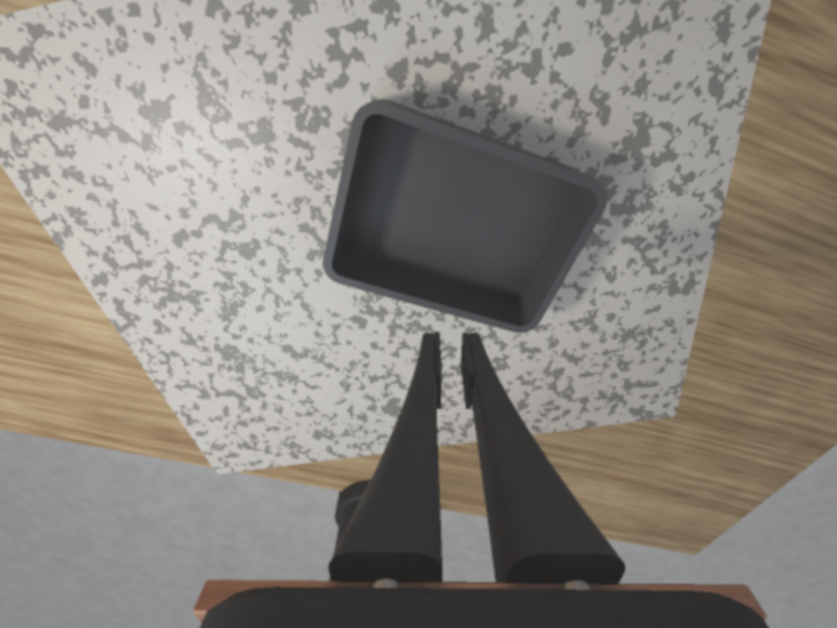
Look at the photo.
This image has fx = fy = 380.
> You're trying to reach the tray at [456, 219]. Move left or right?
right
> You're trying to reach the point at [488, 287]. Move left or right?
right
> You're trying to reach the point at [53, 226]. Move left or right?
left
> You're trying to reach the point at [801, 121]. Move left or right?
right
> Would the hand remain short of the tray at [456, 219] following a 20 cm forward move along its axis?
Nope
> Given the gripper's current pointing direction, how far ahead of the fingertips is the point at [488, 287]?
Around 13 cm to go.
